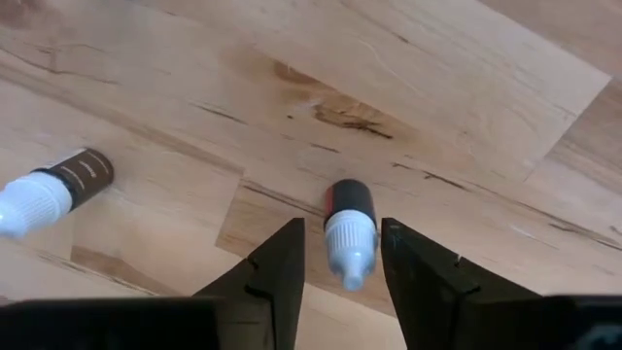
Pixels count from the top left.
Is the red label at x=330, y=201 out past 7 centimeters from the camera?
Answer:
yes
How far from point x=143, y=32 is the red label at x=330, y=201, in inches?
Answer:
3.5 inches
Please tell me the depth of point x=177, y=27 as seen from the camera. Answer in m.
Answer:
0.107 meters
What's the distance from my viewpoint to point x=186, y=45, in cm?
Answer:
10.9 centimeters
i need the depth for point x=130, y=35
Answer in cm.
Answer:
10.9 centimeters
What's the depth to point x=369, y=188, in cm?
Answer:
12.7 centimeters
